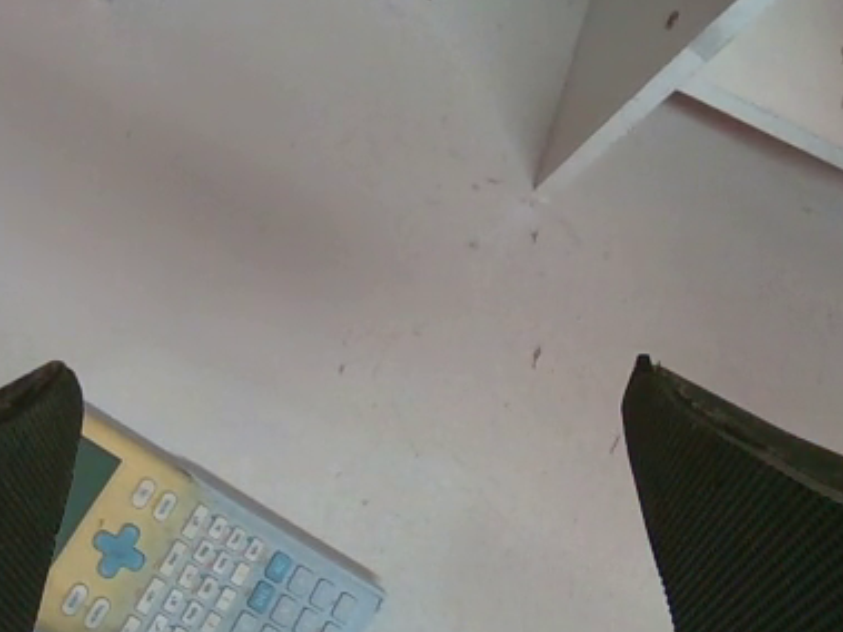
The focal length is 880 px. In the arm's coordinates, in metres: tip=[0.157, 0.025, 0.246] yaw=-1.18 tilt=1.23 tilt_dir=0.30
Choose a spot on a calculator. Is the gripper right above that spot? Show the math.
Calculator: pixel (185, 590)
Going straight down, the gripper lands at: (220, 499)
Gap right in the image ~ -0.013 m
Gap up in the image ~ -0.036 m
Image right, in the arm's axes = (cos(yaw), sin(yaw)) = (cos(-1.18), sin(-1.18)) = (0.381, -0.925)
Image up, in the arm's axes = (-sin(yaw), cos(yaw)) = (0.925, 0.381)
Move = gap right * image right + gap up * image up = -0.013 * (0.381, -0.925) + (-0.036) * (0.925, 0.381) = (-0.038, -0.002) m
Goal = tip + move = (0.157, 0.025) + (-0.038, -0.002) = (0.119, 0.023) m
Length of the move = sqrt((-0.038)**2 + (-0.002)**2) = 0.038 m
Lined up (within 0.02 m)? 0.038 >= 0.02, so no
